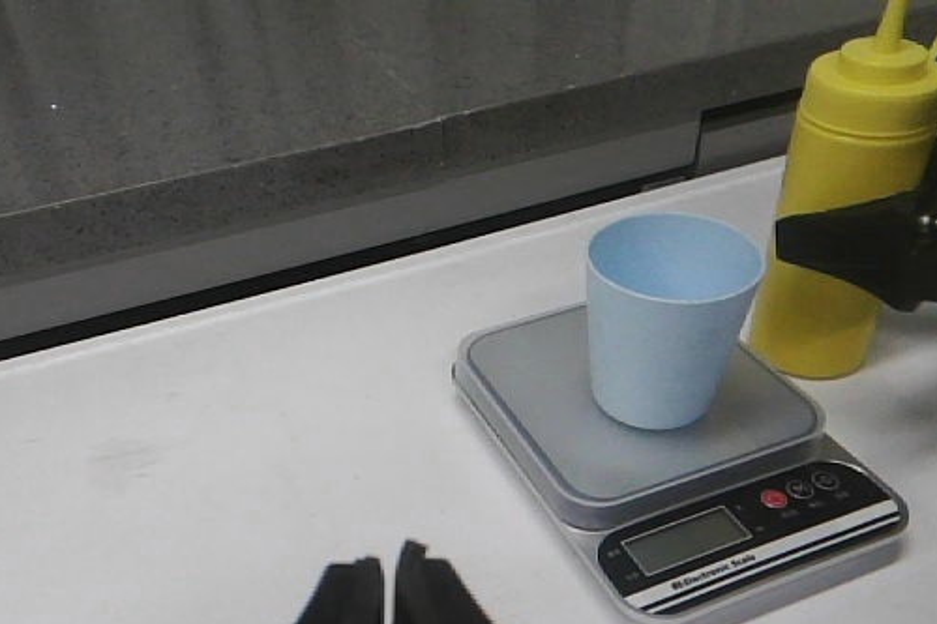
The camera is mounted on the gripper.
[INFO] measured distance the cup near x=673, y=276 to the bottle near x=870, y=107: 0.110m
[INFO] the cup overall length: 0.100m
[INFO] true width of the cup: 0.065m
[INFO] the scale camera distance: 0.425m
